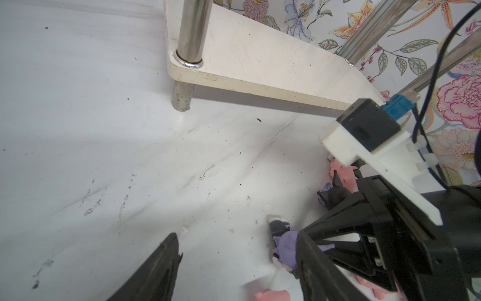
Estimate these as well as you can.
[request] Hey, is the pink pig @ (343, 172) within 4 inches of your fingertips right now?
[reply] no
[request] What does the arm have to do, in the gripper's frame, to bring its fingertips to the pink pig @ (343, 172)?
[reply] right by 6.3 inches, down by 2.3 inches, forward by 5.8 inches
